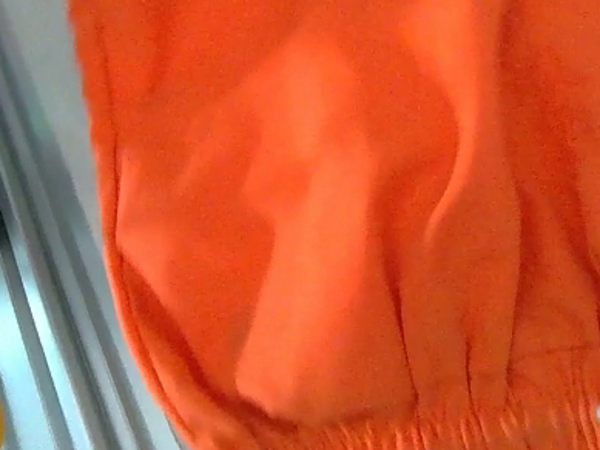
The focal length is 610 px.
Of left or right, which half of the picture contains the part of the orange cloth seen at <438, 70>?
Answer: Right
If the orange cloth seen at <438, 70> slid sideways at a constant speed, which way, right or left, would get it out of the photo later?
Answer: Left
